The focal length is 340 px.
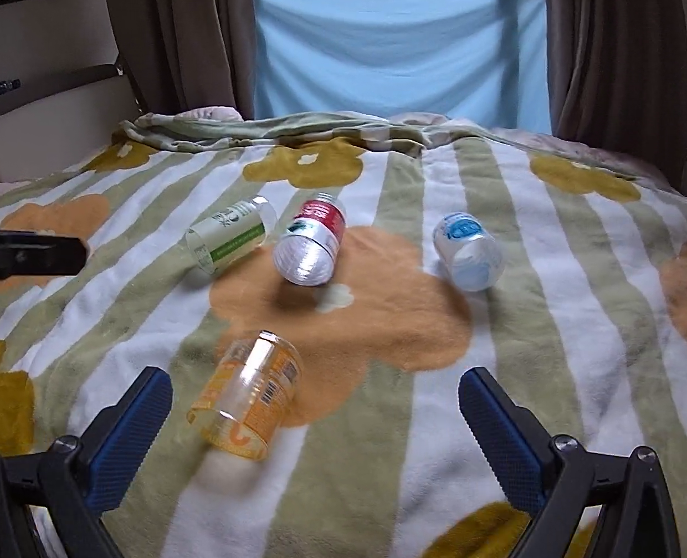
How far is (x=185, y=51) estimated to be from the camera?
2.809 feet

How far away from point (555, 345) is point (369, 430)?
185mm

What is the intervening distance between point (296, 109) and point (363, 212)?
87.6cm

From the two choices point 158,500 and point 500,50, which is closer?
point 158,500

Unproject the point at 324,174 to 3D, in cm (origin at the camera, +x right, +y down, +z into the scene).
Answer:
(-3.3, -18.8, 59.7)

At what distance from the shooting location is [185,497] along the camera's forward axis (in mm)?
174

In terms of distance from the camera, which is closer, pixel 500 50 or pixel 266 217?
pixel 266 217

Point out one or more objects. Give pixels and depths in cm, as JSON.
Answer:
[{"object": "striped blanket", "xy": [424, 478], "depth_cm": 18.3}, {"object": "green-labelled cup", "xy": [230, 240], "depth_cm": 37.9}, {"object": "blue-labelled cup", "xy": [468, 254], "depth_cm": 30.9}, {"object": "orange cup", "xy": [247, 395], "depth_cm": 19.6}, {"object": "red-labelled cup", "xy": [313, 248], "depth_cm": 33.6}]

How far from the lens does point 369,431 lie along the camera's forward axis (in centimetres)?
21.9

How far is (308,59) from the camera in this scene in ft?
3.386

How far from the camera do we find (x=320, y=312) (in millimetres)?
327

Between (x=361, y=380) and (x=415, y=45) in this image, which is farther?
(x=415, y=45)

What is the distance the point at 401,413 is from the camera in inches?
9.02

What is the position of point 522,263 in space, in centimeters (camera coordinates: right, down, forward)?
(21.6, -1.8, 37.1)

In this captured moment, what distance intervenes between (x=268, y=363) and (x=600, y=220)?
1.630 feet

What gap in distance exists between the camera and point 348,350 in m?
0.282

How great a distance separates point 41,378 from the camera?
228 mm

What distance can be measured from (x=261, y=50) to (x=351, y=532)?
1.360m
